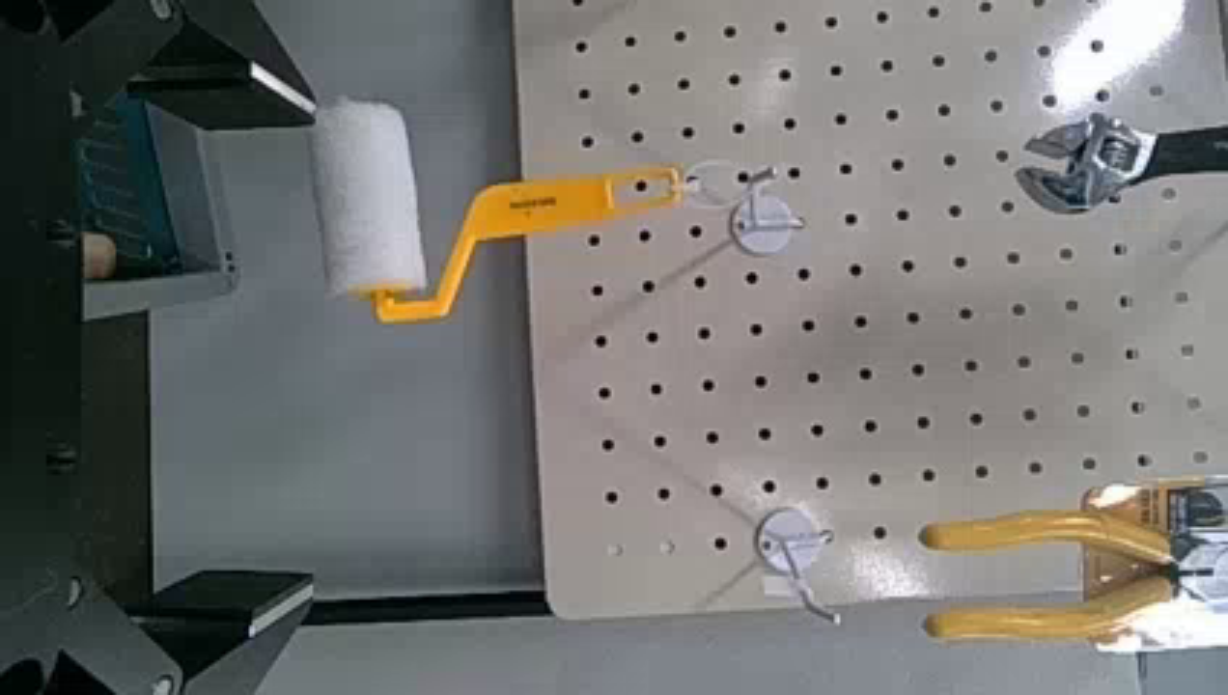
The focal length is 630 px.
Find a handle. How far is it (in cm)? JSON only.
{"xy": [1099, 618], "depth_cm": 25.6}
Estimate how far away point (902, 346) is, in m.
0.344
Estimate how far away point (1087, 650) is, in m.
0.362
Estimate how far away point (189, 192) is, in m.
0.378
